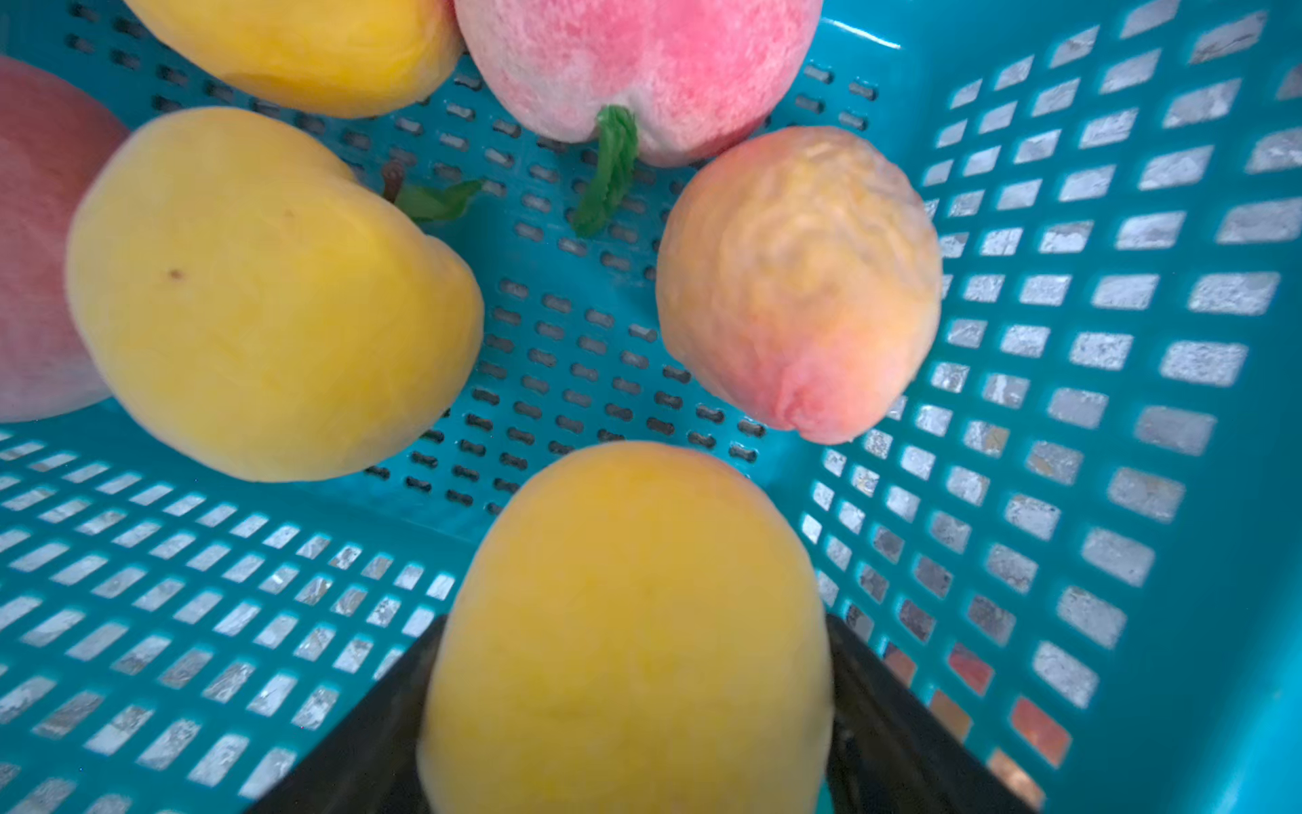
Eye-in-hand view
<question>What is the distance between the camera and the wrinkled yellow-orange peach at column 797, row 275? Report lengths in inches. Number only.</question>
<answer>3.5</answer>
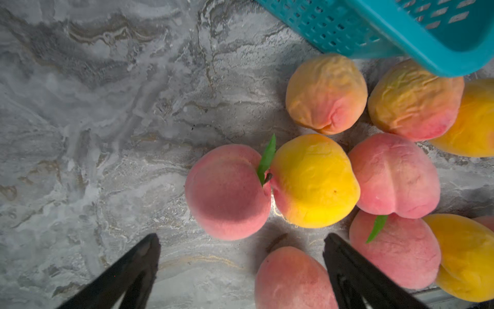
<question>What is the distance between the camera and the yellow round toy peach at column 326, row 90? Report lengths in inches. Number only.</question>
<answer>5.4</answer>
